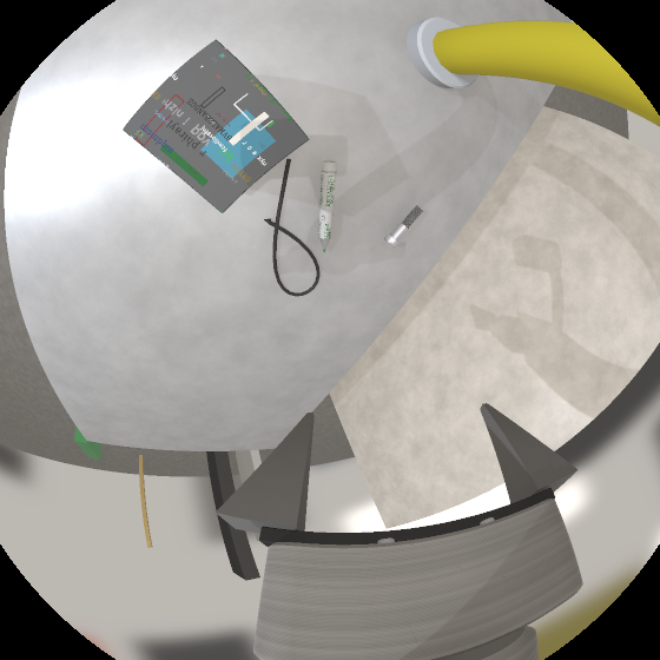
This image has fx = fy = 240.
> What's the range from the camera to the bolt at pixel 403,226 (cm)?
About 26.4 centimetres from the camera.
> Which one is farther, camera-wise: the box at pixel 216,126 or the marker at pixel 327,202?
The farther one is the marker.
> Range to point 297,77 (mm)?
About 126 millimetres.
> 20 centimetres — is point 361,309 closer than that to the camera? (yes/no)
no
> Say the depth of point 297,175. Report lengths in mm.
Around 198 millimetres.
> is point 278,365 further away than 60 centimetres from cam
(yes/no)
no
